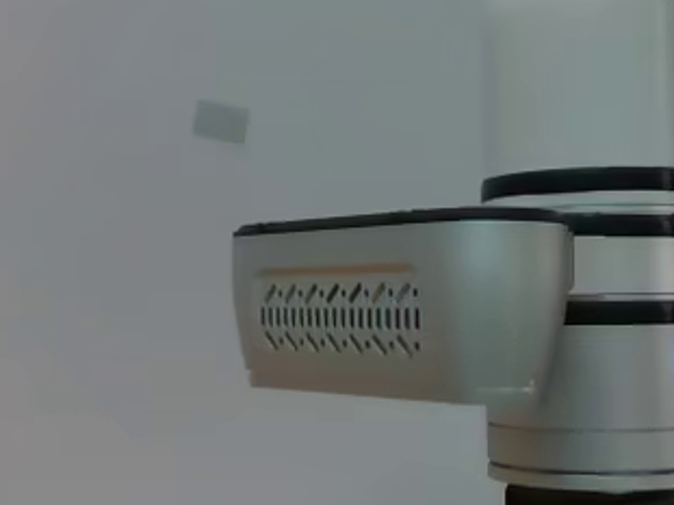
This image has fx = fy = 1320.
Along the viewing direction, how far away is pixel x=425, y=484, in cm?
Approximately 74.3 cm.
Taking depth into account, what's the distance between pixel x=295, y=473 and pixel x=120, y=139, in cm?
About 21.4 cm.
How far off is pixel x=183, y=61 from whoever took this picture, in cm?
Looks like 71.8 cm.
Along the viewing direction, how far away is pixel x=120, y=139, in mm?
Around 730 mm.
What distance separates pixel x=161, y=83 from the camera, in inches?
28.4 in or so.
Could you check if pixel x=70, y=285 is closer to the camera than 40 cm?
no
